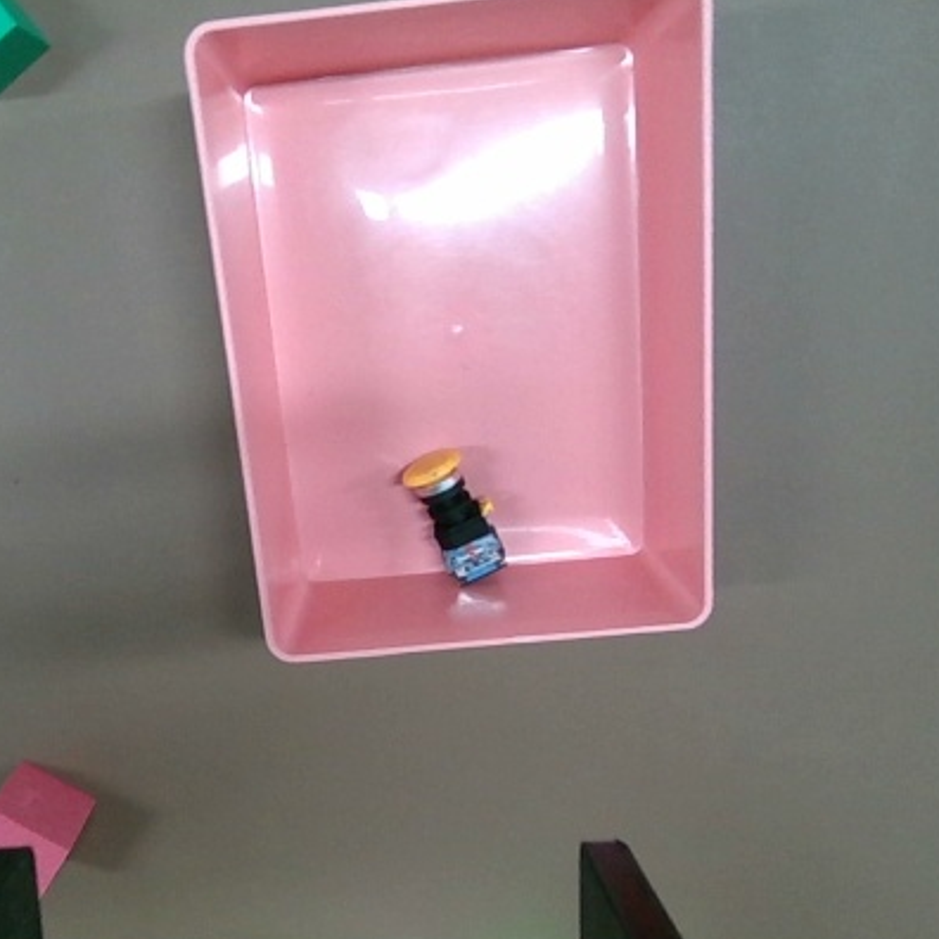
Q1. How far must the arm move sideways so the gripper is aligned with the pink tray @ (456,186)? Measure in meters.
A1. Roughly 0.064 m to the right.

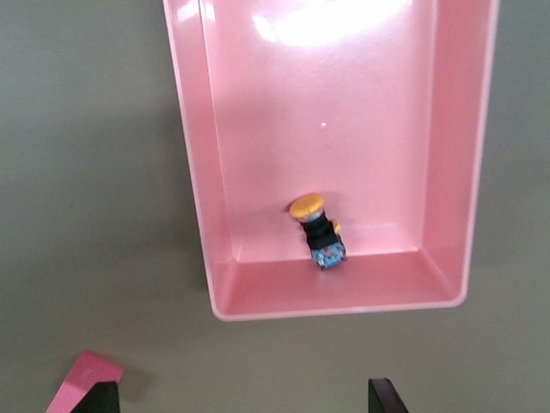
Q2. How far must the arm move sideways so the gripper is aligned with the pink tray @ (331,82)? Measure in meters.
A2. Roughly 0.072 m to the right.

